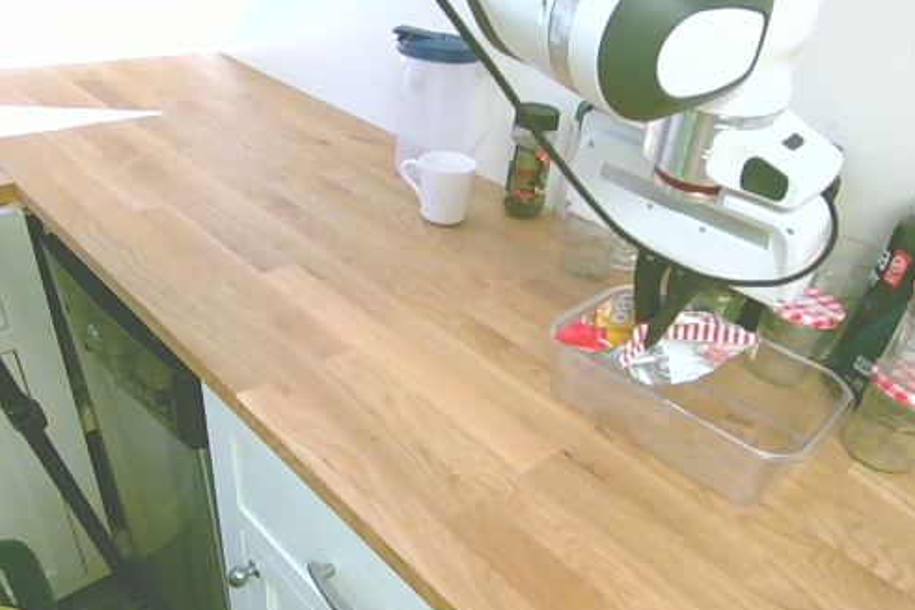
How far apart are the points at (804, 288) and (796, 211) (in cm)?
6.3
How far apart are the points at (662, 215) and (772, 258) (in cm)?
8.7
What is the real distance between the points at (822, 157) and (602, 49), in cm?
18.2
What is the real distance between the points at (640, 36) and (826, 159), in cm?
17.5
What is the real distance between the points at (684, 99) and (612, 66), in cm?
4.7
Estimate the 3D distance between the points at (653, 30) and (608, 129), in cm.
17.6
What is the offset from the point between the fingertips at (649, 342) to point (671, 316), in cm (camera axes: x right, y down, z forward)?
0.7, -1.8, -4.1
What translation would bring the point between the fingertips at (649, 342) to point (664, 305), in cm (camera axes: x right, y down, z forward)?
-0.1, -2.7, -4.5
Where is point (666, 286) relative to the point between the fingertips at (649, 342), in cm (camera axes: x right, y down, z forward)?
-0.2, -4.0, -5.5
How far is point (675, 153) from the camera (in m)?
0.48
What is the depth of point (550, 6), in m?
0.40
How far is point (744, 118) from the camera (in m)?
0.45
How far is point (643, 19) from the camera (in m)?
0.36
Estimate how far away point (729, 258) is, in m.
0.52
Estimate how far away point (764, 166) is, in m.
0.45
